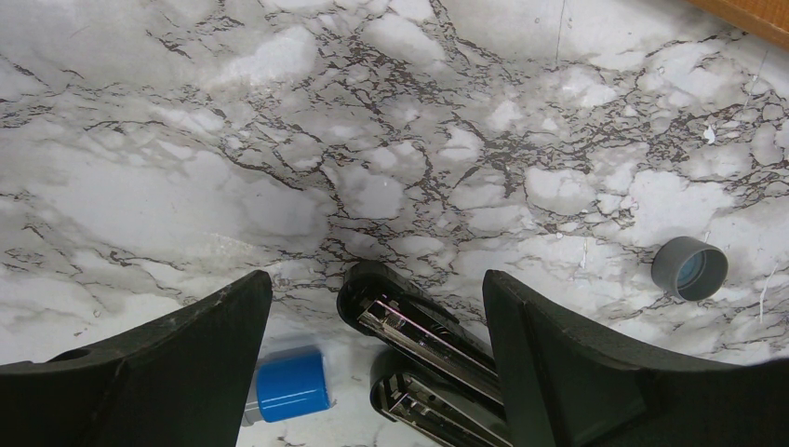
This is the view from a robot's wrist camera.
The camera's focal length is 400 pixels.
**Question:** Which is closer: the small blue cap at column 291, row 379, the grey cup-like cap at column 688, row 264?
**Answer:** the small blue cap

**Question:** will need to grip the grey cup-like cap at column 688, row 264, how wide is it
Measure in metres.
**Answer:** 0.037 m

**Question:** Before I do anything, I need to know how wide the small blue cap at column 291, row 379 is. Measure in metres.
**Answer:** 0.032 m

